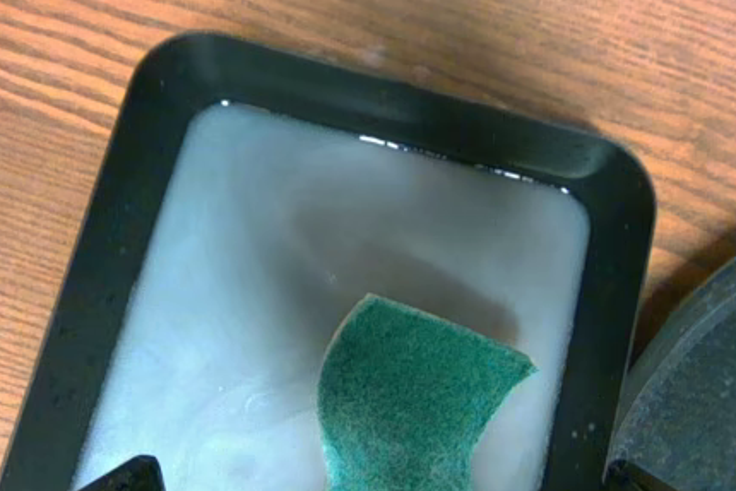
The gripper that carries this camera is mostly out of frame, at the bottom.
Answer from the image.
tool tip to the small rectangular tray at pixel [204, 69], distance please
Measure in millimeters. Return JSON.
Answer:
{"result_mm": 173}
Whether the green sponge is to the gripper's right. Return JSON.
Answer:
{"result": true}
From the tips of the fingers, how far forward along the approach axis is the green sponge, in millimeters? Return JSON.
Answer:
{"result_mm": 86}
